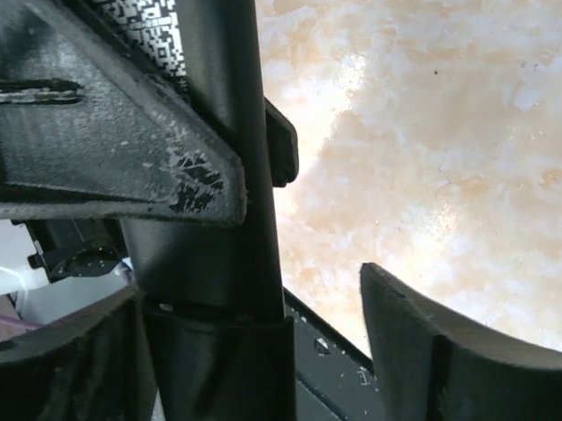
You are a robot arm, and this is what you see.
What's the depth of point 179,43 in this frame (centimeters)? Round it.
7 cm
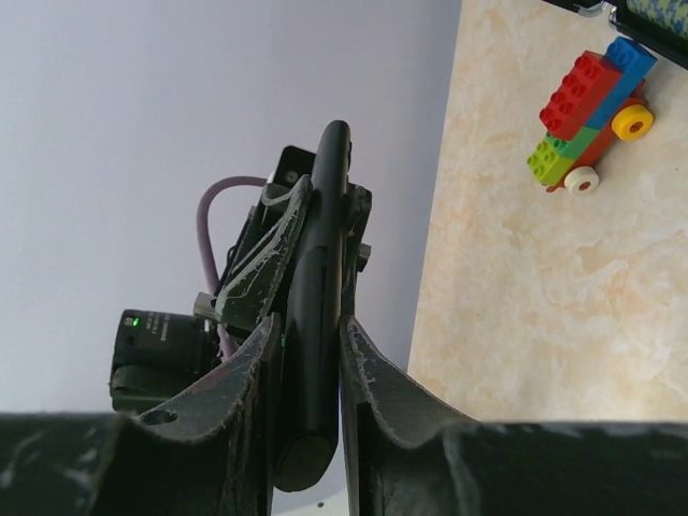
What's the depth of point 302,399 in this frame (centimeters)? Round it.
11 cm
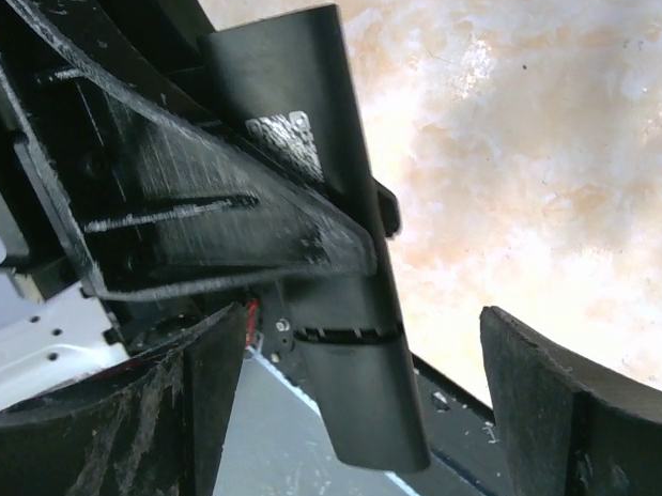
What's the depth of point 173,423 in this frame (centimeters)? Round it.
10 cm
